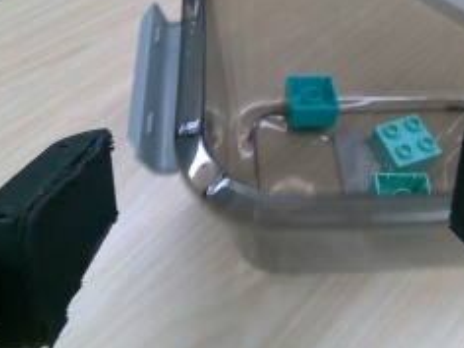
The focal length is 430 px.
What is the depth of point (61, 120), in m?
0.31
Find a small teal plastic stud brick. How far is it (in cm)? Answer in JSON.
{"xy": [311, 91], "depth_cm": 29.8}
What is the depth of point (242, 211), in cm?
13.7
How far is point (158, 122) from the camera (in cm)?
18.2
